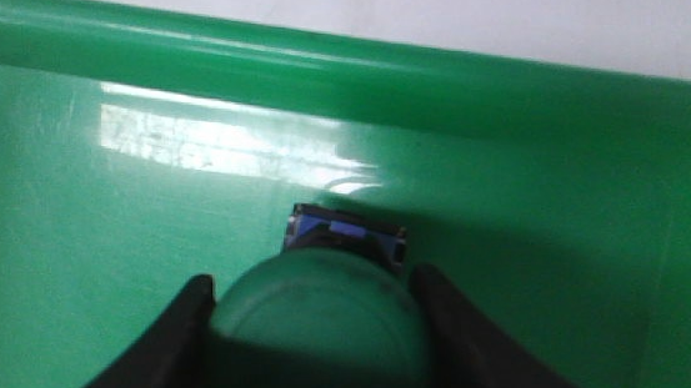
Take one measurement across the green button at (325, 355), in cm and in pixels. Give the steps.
True size ≈ 3.5 cm
Edge pixels: (206, 355), (431, 355)
Apparent size = 431 - 206 = 225 px
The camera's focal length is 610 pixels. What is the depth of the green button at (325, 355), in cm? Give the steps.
Distance = focal length * true size / apparent size = 610 * 3.5 / 225 = 9.5 cm
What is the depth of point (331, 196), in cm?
18.2
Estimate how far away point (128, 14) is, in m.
0.162
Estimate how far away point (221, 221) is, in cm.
18.7
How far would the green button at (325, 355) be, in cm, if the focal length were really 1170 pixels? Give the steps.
Distance = focal length * true size / apparent size = 1170 * 3.5 / 225 = 18.2 cm
